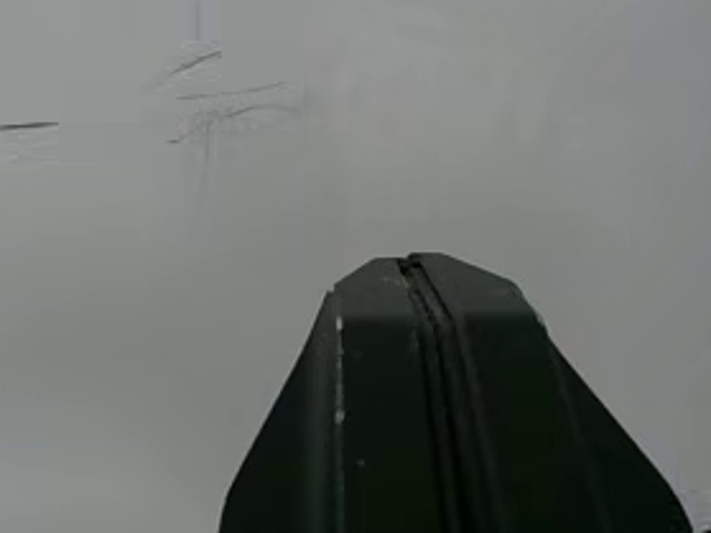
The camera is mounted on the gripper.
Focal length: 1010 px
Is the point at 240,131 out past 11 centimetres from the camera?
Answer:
yes
